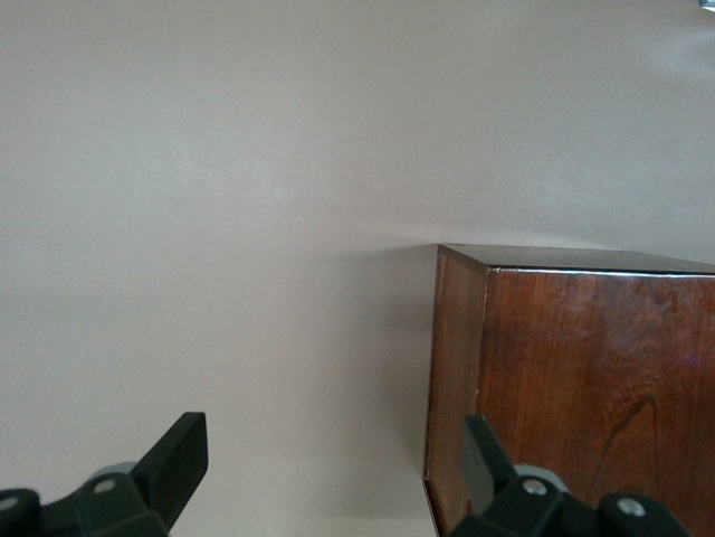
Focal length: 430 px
Please report the distance between the lens and the point at (251,235). In centimeters, please.
57.8 cm.
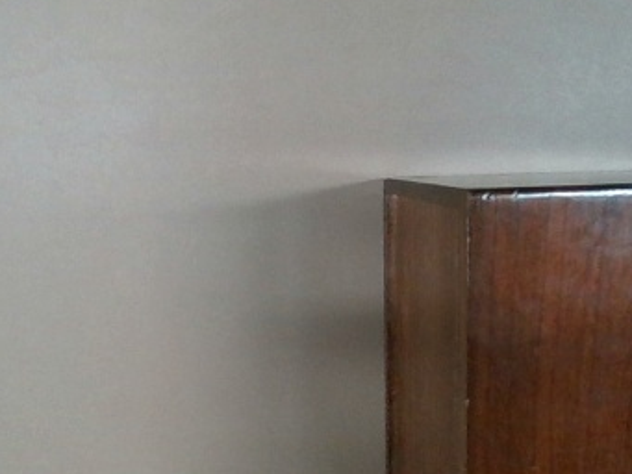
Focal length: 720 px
Please report the distance between the lens and the point at (551,467). In centimeters, please.
40.8 cm.
